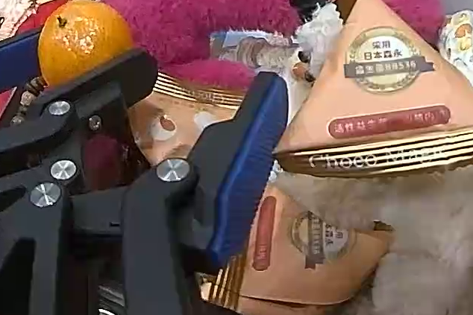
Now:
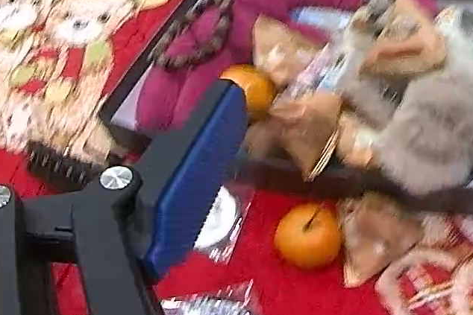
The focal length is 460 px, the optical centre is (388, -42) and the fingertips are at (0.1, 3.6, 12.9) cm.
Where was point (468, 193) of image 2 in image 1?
out of view
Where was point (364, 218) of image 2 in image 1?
out of view
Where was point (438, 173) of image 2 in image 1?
out of view
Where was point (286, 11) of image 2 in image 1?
[192, 38]
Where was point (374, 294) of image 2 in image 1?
out of view
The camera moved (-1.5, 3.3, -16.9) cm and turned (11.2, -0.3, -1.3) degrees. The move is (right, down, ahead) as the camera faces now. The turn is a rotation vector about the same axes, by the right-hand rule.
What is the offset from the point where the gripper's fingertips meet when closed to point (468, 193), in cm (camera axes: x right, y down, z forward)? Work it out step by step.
In image 1: out of view, so can't triangulate
Depth ≈ 24.1 cm
Right of the camera ≈ 4.7 cm
Down from the camera ≈ 13.8 cm
From the fingertips = (right, down, depth) − fingertips = (4.7, 13.8, 24.1) − (0.1, 3.6, 12.9) = (4.6, 10.2, 11.2) cm
Between the fingers? no
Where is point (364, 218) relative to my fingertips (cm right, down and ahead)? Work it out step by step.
In image 1: out of view, so can't triangulate
Depth ≈ 22.2 cm
Right of the camera ≈ -1.3 cm
Down from the camera ≈ 14.2 cm
From the fingertips = (right, down, depth) − fingertips = (-1.3, 14.2, 22.2) − (0.1, 3.6, 12.9) = (-1.4, 10.6, 9.3) cm
Between the fingers? no
